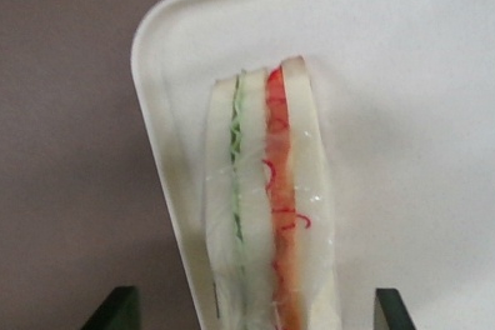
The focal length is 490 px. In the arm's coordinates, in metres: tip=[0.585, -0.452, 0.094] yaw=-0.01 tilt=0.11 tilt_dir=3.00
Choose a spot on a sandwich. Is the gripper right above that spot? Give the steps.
Sandwich: pixel (274, 240)
Spot straight below the gripper: (268, 278)
Offset right in the picture ≈ 0.002 m
Offset up in the picture ≈ 0.014 m
Picture right, in the arm's axes = (cos(yaw), sin(yaw)) = (cos(-0.01), sin(-0.01)) = (1.000, -0.010)
Picture up, in the arm's axes = (-sin(yaw), cos(yaw)) = (0.010, 1.000)
Move = offset right × picture right + offset up × picture up = 0.002 × (1.000, -0.010) + 0.014 × (0.010, 1.000) = (0.002, 0.014) m
New position = tip + move = (0.585, -0.452) + (0.002, 0.014) = (0.587, -0.438) m
Length of the move = √(0.002² + 0.014²) = 0.014 m
Lined up (within 0.02 m)? 0.014 < 0.02, so yes
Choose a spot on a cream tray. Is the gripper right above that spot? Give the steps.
Cream tray: pixel (493, 90)
Spot straight below the gripper: (268, 278)
Offset right in the picture ≈ 0.097 m
Offset up in the picture ≈ 0.067 m
Picture right, in the arm's axes = (cos(yaw), sin(yaw)) = (cos(-0.01), sin(-0.01)) = (1.000, -0.010)
Picture up, in the arm's axes = (-sin(yaw), cos(yaw)) = (0.010, 1.000)
Move = offset right × picture right + offset up × picture up = 0.097 × (1.000, -0.010) + 0.067 × (0.010, 1.000) = (0.098, 0.066) m
New position = tip + move = (0.585, -0.452) + (0.098, 0.066) = (0.683, -0.386) m
Length of the move = √(0.098² + 0.066²) = 0.118 m
Lined up (within 0.02 m)? 0.118 ≥ 0.02, so no
